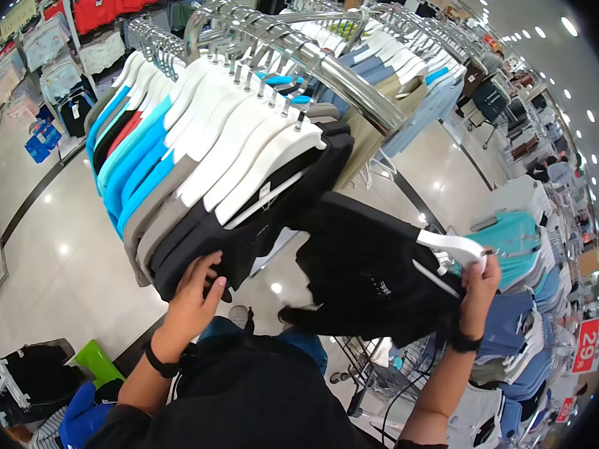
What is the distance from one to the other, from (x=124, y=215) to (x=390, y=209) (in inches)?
74.43

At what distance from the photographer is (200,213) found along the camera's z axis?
25.9cm

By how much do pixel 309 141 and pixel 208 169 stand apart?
0.127 metres

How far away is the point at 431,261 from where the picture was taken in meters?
0.354

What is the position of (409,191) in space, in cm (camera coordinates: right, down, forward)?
(102.0, -29.6, 193.3)

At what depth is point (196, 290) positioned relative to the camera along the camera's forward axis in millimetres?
296

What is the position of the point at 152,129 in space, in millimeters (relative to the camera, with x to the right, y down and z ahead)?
(-207, -137, 257)

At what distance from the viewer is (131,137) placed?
0.812ft

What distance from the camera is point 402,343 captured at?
0.589 metres

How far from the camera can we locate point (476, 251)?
24.6cm

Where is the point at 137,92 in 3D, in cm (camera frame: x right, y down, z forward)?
(-35.3, -29.5, 34.9)

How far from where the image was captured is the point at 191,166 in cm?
26.1

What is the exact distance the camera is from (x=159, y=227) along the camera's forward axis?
25.1 cm

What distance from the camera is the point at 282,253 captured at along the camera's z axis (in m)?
1.476
